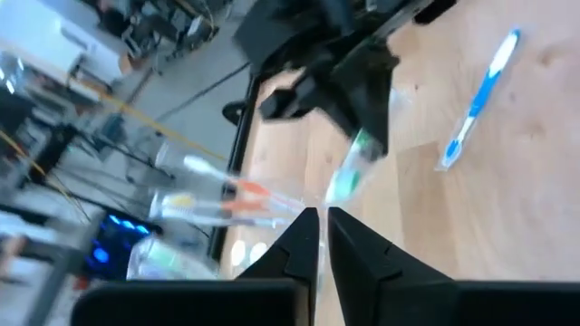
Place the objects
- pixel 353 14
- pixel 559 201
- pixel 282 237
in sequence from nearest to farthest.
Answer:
1. pixel 282 237
2. pixel 353 14
3. pixel 559 201

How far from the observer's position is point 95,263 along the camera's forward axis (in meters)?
2.052

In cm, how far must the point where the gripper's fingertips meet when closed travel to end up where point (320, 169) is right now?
31.8

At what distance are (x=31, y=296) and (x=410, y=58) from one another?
281.5 centimetres

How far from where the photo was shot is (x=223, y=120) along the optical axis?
263.7 centimetres

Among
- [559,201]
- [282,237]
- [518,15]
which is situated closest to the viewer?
[282,237]

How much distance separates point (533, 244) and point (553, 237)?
14mm

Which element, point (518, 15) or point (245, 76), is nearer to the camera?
point (518, 15)

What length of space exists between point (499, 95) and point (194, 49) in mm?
4528

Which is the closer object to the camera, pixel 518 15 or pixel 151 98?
pixel 518 15

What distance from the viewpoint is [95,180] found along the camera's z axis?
331.7cm

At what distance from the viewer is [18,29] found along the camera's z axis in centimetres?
390.8

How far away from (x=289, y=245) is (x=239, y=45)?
17.0 centimetres

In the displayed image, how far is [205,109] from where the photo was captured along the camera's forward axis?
301.0 cm

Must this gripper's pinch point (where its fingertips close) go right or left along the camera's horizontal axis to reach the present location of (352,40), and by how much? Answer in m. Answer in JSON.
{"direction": "right", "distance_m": 0.033}

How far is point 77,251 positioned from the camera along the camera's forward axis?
2104 mm

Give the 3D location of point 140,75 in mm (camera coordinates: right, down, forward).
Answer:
(-2577, -1537, 4959)

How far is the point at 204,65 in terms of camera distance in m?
3.646

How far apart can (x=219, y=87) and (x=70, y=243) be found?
6.212 ft

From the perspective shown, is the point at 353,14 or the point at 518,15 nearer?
the point at 353,14

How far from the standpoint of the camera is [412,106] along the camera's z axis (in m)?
0.373

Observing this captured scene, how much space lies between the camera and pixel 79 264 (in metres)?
2.018

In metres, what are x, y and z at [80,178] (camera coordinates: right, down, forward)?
(-2.339, 0.143, 3.204)

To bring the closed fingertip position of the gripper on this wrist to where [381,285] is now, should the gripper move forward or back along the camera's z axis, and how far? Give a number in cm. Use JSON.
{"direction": "back", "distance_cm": 5.2}

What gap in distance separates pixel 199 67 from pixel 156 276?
12.627ft

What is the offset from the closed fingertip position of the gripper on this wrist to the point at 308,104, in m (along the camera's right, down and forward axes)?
(0.003, -0.069, 0.131)

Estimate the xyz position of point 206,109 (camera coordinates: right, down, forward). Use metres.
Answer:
(-0.880, -0.579, 2.993)
